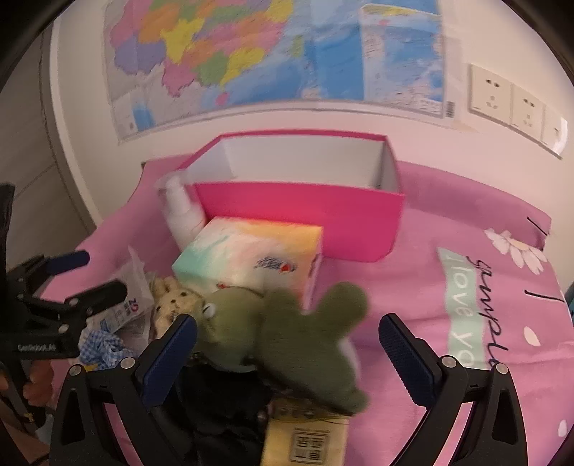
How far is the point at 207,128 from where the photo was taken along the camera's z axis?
412mm

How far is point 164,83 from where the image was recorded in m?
0.348

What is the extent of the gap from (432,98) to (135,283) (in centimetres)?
46.9

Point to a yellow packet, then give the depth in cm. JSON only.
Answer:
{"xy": [305, 437], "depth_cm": 10.3}

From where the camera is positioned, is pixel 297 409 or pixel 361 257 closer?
pixel 297 409

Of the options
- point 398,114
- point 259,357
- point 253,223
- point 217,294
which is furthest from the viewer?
point 398,114

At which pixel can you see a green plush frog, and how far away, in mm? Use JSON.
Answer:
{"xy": [287, 333], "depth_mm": 113}

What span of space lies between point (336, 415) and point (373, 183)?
332mm

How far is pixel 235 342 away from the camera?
120 millimetres

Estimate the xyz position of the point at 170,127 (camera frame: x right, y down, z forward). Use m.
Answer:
(-0.300, -0.315, 0.437)

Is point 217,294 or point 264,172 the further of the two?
point 264,172

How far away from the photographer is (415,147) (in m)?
0.295

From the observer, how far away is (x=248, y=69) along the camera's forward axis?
0.294 m

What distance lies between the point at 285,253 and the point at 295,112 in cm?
28.7

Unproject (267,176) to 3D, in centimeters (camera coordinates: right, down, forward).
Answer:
(-4.1, -13.8, 39.2)

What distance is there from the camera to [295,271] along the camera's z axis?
6.73 inches

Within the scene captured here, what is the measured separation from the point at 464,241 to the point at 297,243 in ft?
0.818

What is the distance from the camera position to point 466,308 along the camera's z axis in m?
0.174

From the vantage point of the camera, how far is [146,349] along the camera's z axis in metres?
0.070
